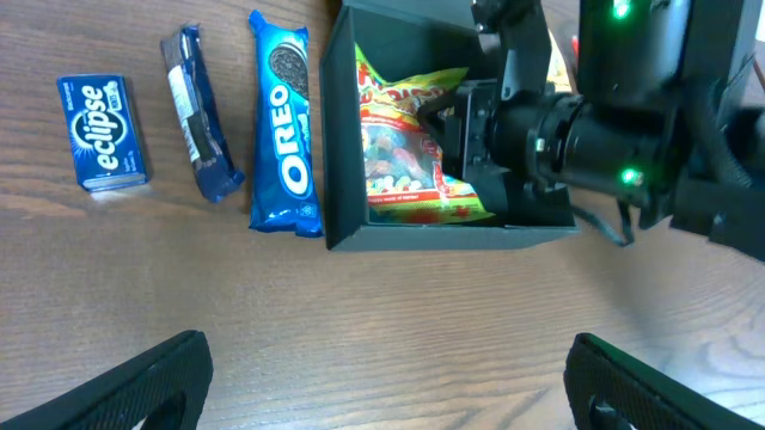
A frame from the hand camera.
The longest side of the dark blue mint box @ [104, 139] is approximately 7.9 cm.
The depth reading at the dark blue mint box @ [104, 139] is 25.7 cm.
